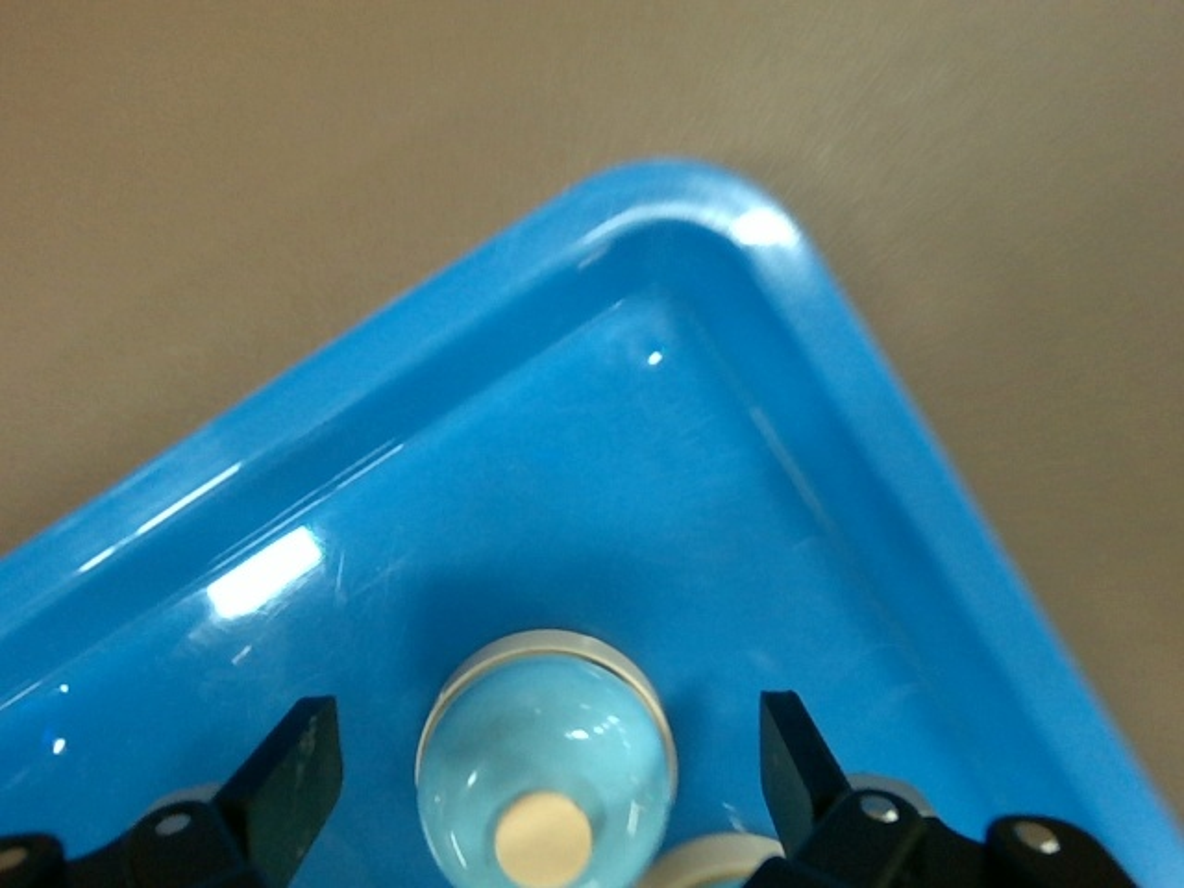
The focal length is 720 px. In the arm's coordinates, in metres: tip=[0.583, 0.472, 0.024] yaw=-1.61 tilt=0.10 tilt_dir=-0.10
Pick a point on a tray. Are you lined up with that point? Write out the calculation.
Tray: at (631, 430)
Going straight down, the gripper lands at: (549, 707)
Gap right in the image ≈ 0.021 m
Gap up in the image ≈ 0.064 m
Image right, in the arm's axes = (cos(yaw), sin(yaw)) = (cos(-1.61), sin(-1.61)) = (-0.039, -0.999)
Image up, in the arm's axes = (-sin(yaw), cos(yaw)) = (0.999, -0.039)
Move = gap right × image right + gap up × image up = 0.021 × (-0.039, -0.999) + 0.064 × (0.999, -0.039) = (0.063, -0.023) m
Target = tip + move = (0.583, 0.472) + (0.063, -0.023) = (0.646, 0.449) m
Distance to move = √(0.063² + (-0.023)²) = 0.067 m
Lined up (within 0.02 m)? 0.067 ≥ 0.02, so no
